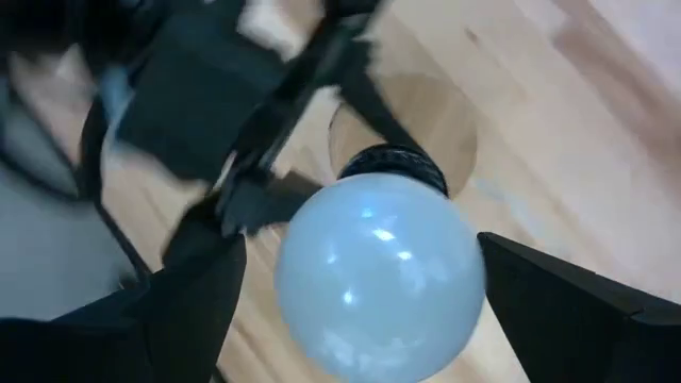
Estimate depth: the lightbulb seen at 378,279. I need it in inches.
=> 3.3
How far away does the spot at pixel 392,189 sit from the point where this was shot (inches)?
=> 3.6
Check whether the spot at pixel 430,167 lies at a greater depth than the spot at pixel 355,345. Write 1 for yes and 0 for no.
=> 1
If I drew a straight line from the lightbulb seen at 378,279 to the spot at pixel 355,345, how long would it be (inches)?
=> 0.7
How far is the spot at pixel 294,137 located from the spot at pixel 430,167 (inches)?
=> 11.2
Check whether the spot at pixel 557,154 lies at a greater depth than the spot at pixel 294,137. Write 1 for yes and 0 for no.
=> 0
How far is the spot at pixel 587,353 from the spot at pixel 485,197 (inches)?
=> 13.0
